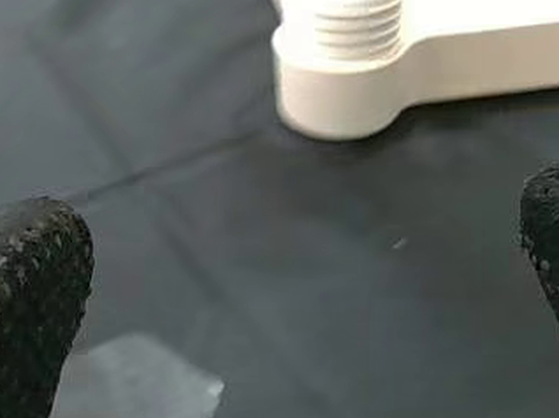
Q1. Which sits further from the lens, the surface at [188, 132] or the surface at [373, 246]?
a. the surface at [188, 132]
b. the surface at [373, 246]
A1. a

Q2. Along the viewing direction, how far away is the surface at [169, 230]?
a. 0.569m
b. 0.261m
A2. b

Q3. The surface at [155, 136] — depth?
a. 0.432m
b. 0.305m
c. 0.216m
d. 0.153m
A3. b

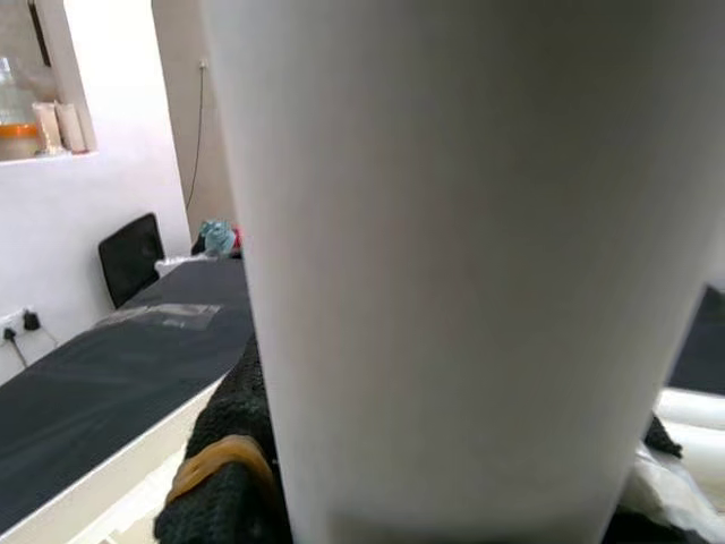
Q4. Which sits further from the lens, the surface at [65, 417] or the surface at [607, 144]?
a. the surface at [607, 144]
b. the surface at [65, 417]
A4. b

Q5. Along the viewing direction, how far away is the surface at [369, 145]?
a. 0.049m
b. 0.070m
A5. a

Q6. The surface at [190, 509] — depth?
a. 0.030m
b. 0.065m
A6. b

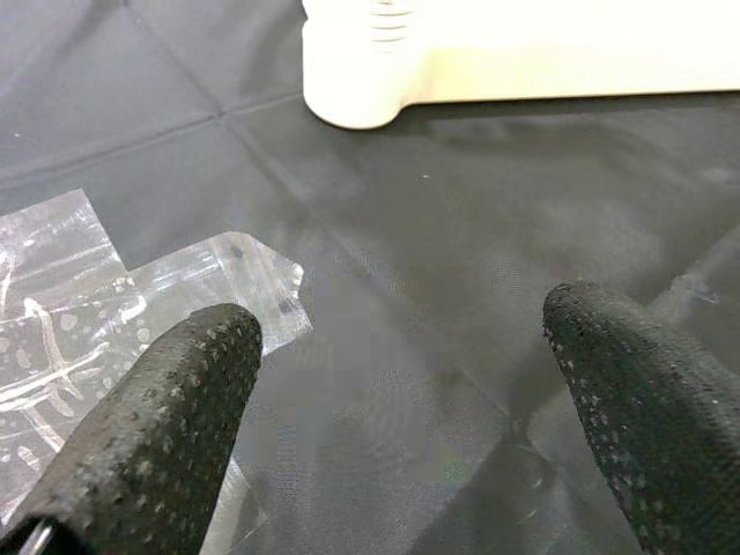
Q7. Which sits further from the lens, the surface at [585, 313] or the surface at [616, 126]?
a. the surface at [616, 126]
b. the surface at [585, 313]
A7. a

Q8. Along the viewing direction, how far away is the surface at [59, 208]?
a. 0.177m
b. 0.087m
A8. a

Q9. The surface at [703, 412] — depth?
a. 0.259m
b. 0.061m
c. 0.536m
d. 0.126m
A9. b

